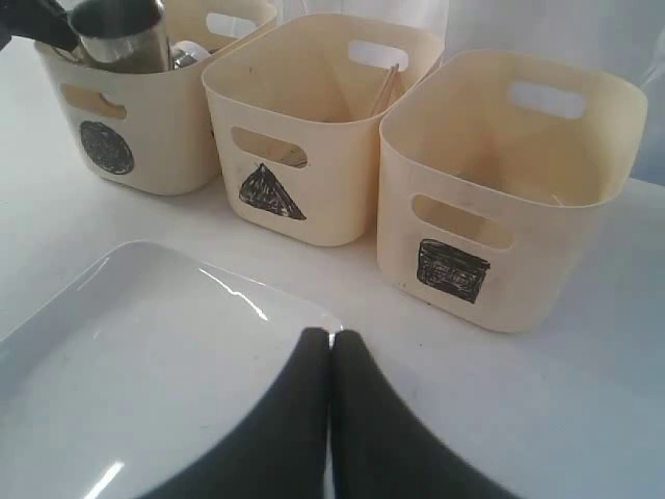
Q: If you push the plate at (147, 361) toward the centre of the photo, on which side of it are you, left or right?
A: Left.
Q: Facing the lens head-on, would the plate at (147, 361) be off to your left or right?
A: Right.
